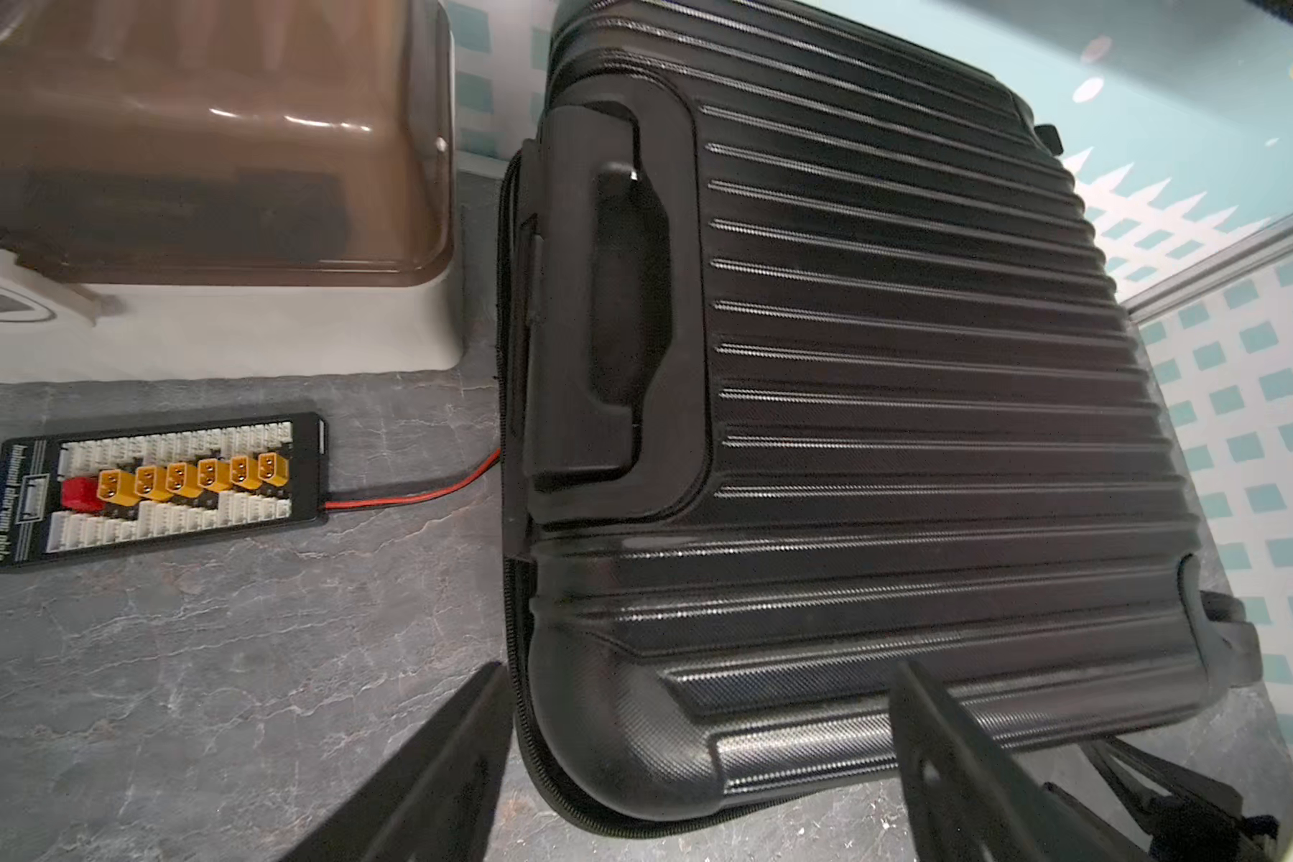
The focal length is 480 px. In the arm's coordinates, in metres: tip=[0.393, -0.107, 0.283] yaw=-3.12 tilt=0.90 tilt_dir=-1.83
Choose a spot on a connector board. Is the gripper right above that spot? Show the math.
Connector board: at (163, 485)
Spot straight below the gripper: (619, 667)
Offset right in the picture ≈ -0.232 m
Offset up in the picture ≈ 0.084 m
Picture right, in the arm's axes = (cos(yaw), sin(yaw)) = (cos(-3.12), sin(-3.12)) = (-1.000, -0.022)
Picture up, in the arm's axes = (-sin(yaw), cos(yaw)) = (0.022, -1.000)
Move = offset right * picture right + offset up * picture up = -0.232 * (-1.000, -0.022) + 0.084 * (0.022, -1.000) = (0.234, -0.079) m
Target = tip + move = (0.393, -0.107) + (0.234, -0.079) = (0.627, -0.186) m
Distance to move = sqrt(0.234^2 + (-0.079)^2) = 0.247 m
Lined up (within 0.02 m)? 0.247 >= 0.02, so no
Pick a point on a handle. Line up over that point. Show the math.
Handle: at (567, 302)
Spot straight below the gripper: (619, 667)
Offset right in the picture ≈ -0.029 m
Offset up in the picture ≈ 0.129 m
Picture right, in the arm's axes = (cos(yaw), sin(yaw)) = (cos(-3.12), sin(-3.12)) = (-1.000, -0.022)
Picture up, in the arm's axes = (-sin(yaw), cos(yaw)) = (0.022, -1.000)
Move = offset right * picture right + offset up * picture up = -0.029 * (-1.000, -0.022) + 0.129 * (0.022, -1.000) = (0.032, -0.128) m
Target = tip + move = (0.393, -0.107) + (0.032, -0.128) = (0.425, -0.235) m
Distance to move = sqrt(0.032^2 + (-0.128)^2) = 0.132 m
Already lined up (within 0.02 m)? 0.132 >= 0.02, so no
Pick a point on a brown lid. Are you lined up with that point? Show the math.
Brown lid: at (224, 148)
Spot straight below the gripper: (619, 667)
Offset right in the picture ≈ -0.151 m
Offset up in the picture ≈ 0.160 m
Picture right, in the arm's axes = (cos(yaw), sin(yaw)) = (cos(-3.12), sin(-3.12)) = (-1.000, -0.022)
Picture up, in the arm's axes = (-sin(yaw), cos(yaw)) = (0.022, -1.000)
Move = offset right * picture right + offset up * picture up = -0.151 * (-1.000, -0.022) + 0.160 * (0.022, -1.000) = (0.155, -0.157) m
Target = tip + move = (0.393, -0.107) + (0.155, -0.157) = (0.548, -0.264) m
Distance to move = sqrt(0.155^2 + (-0.157)^2) = 0.221 m
Lined up (within 0.02 m)? 0.221 >= 0.02, so no
